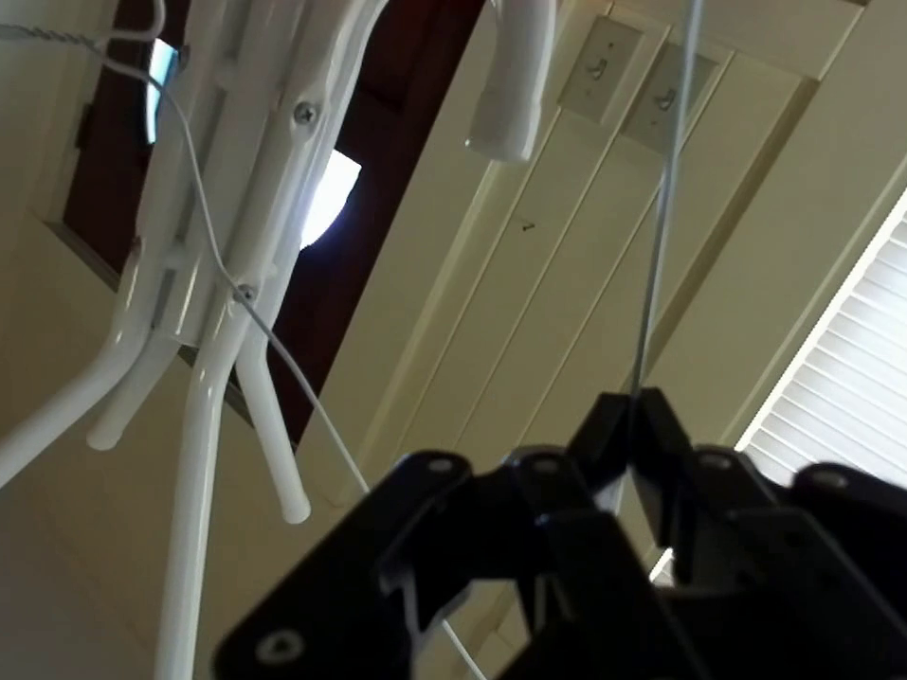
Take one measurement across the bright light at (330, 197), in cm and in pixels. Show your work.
Real span ≈ 15.3 cm
Endpoints: (311, 243), (347, 158)
Span in pixels = √((347 − 311)² + (243 − 158)²) = 92 px
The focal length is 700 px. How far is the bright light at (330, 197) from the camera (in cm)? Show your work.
Distance from the camera = focal length × real span / span in pixels = 700 × 15.3 / 92 = 116.4 cm
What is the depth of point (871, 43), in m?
0.702
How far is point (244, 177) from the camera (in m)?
0.288
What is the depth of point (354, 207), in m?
1.094
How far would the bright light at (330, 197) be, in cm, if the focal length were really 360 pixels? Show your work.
Distance from the camera = focal length × real span / span in pixels = 360 × 15.3 / 92 = 59.9 cm
